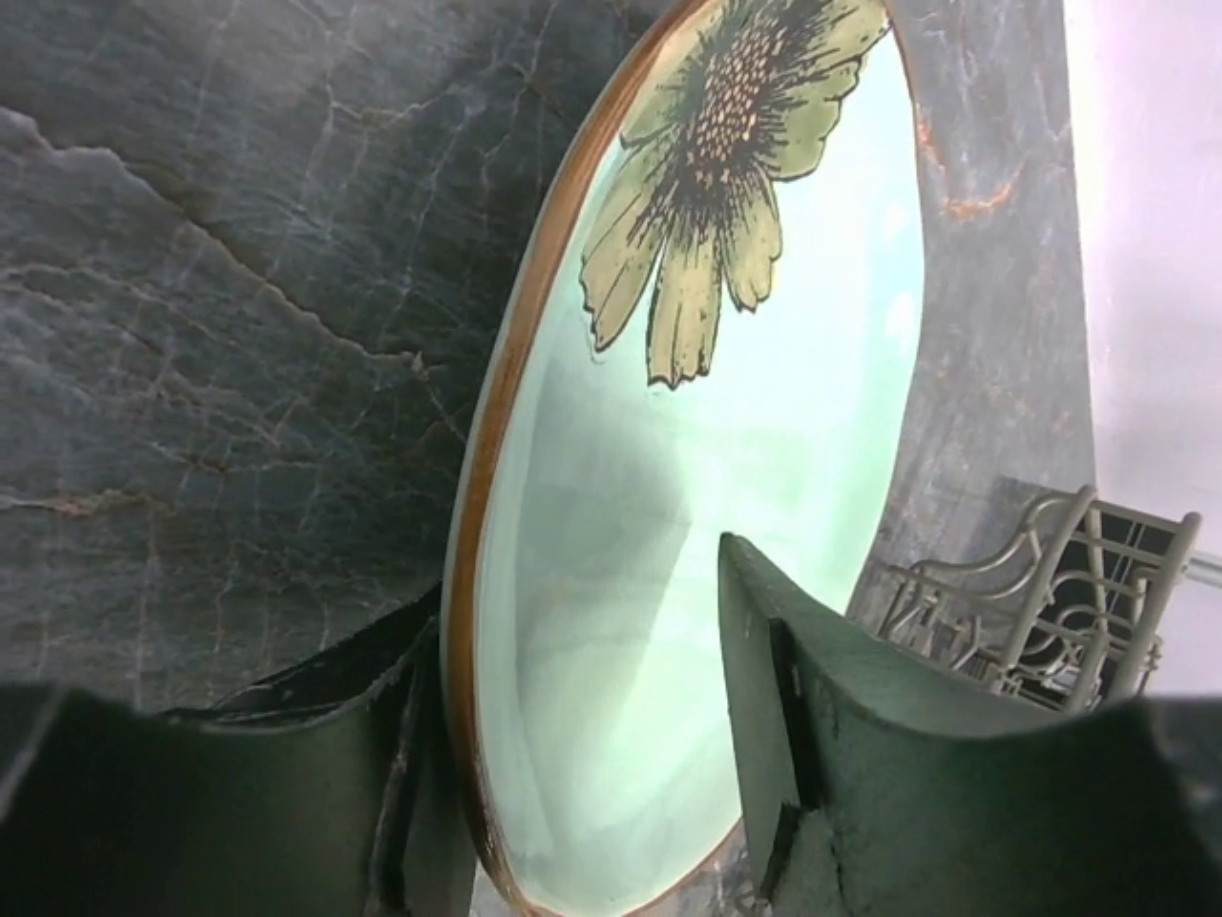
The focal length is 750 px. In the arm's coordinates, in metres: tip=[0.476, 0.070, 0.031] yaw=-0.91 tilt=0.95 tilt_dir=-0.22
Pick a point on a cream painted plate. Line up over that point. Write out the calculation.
Cream painted plate: at (701, 371)
Going straight down, the gripper lands at: (613, 554)
Offset right in the image ≈ 0.030 m
Offset up in the image ≈ 0.032 m
Image right, in the arm's axes = (cos(yaw), sin(yaw)) = (cos(-0.91), sin(-0.91)) = (0.614, -0.790)
Image up, in the arm's axes = (-sin(yaw), cos(yaw)) = (0.790, 0.614)
Move = offset right × image right + offset up × image up = 0.030 × (0.614, -0.790) + 0.032 × (0.790, 0.614) = (0.044, -0.004) m
New position = tip + move = (0.476, 0.070) + (0.044, -0.004) = (0.520, 0.066) m
Length of the move = √(0.044² + (-0.004)²) = 0.044 m
Lined up before the move (within 0.02 m)? 0.044 ≥ 0.02, so no
